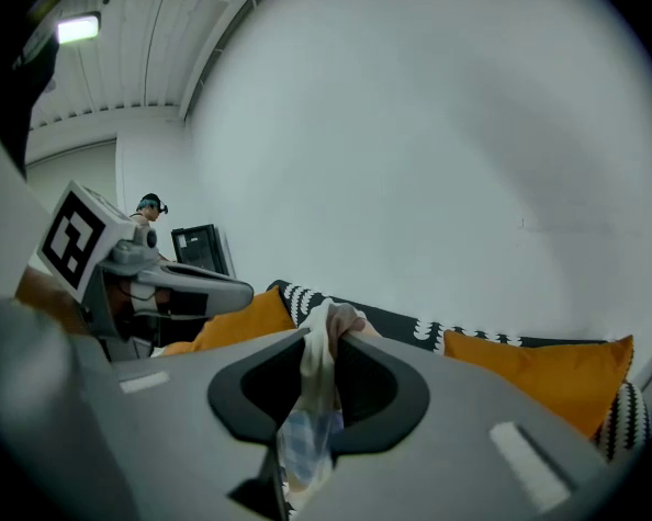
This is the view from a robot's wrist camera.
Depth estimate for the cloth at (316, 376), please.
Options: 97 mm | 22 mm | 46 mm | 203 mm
97 mm
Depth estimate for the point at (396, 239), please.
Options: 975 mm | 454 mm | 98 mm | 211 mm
454 mm
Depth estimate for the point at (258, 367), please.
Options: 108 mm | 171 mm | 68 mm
68 mm
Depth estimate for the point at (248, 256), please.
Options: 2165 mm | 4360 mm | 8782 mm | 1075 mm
1075 mm
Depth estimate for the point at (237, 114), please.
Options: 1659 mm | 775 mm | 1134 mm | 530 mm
775 mm
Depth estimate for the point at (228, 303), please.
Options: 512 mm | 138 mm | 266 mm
138 mm
